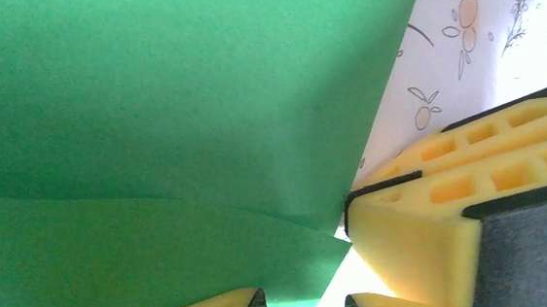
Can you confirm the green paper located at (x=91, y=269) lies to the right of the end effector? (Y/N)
N

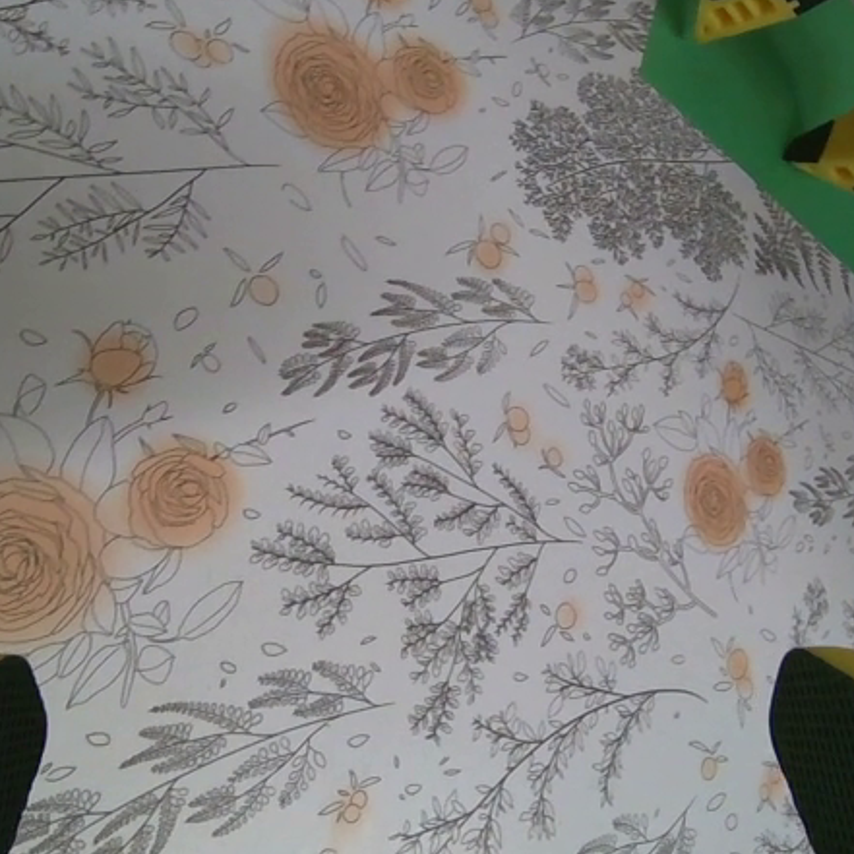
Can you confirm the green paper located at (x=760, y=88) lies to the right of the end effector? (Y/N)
Y

